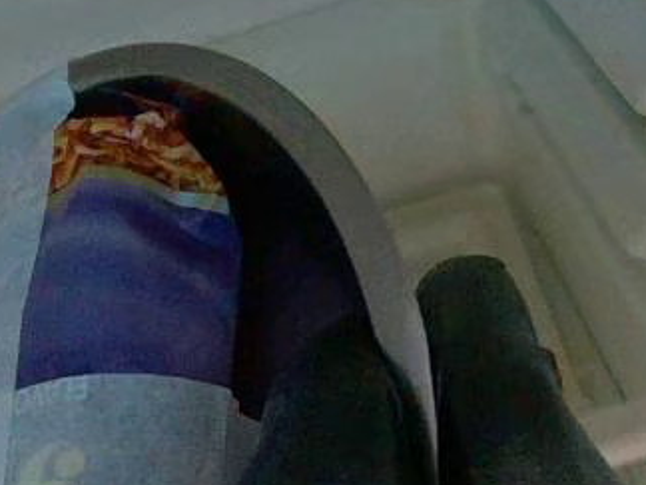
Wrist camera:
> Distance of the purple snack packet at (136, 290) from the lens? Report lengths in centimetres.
about 10.7 centimetres
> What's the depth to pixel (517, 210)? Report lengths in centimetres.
about 41.4 centimetres
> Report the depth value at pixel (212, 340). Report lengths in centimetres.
about 10.8 centimetres
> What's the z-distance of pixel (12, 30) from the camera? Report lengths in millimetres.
about 322 millimetres
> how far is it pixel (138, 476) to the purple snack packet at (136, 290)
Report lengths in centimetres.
about 2.4 centimetres
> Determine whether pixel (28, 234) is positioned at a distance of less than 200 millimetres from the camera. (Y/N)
Y
